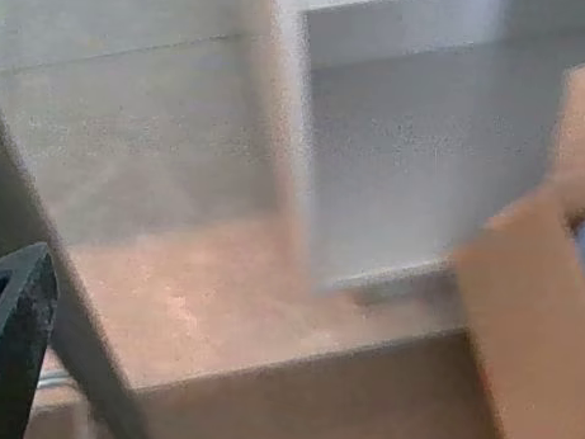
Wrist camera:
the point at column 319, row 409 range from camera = 85.7 cm.
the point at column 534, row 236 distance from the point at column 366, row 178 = 22.6 cm.
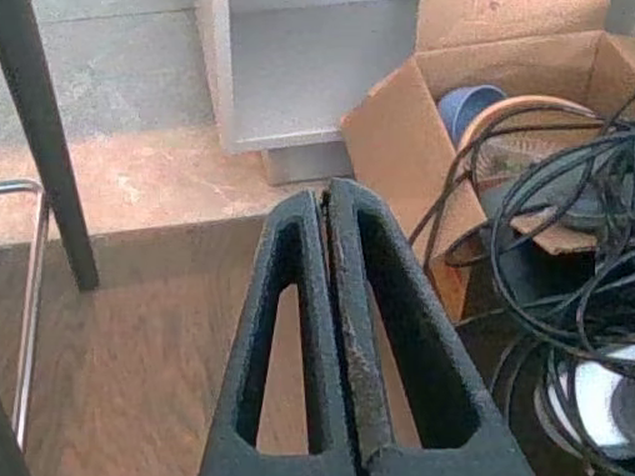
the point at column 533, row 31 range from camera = 98.3 cm.
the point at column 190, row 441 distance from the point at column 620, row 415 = 45.8 cm.
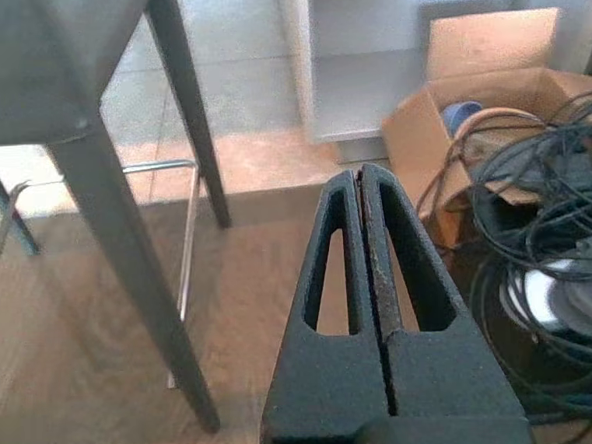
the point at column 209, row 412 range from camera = 70.1 cm.
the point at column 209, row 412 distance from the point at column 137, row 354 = 21.0 cm.
